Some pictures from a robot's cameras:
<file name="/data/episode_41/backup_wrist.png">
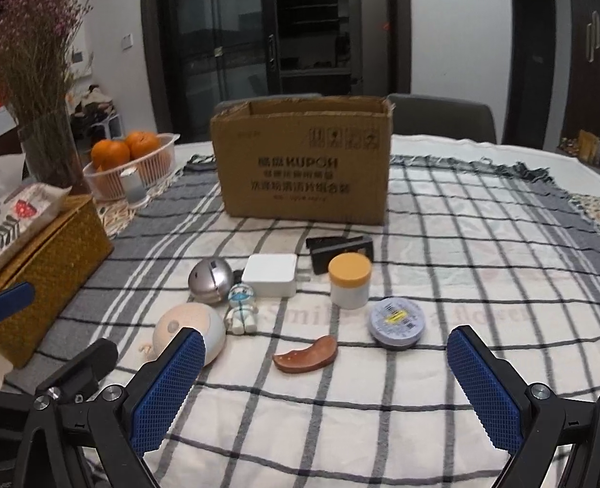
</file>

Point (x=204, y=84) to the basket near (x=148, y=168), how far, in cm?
135 centimeters

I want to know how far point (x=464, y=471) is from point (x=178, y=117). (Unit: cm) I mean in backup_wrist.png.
212 centimeters

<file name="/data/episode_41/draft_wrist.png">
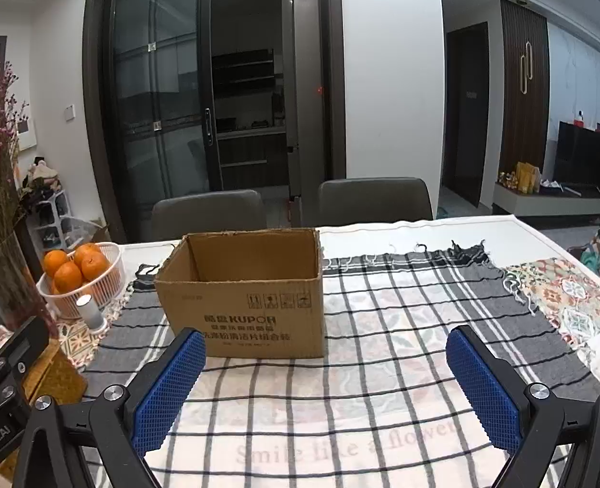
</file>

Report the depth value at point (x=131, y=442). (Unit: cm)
5 centimeters

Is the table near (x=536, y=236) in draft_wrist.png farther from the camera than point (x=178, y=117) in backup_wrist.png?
No

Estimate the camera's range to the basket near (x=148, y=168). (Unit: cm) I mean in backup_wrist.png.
57 centimeters

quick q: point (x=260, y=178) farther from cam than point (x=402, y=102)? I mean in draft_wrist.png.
Yes

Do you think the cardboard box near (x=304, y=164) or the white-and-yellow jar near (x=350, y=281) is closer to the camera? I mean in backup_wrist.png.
The white-and-yellow jar

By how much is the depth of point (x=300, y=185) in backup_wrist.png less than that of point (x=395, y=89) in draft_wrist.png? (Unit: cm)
102 centimeters

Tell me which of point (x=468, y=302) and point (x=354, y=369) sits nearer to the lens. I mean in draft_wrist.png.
Point (x=354, y=369)

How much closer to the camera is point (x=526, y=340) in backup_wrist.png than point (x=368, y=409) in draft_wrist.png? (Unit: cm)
12 centimeters

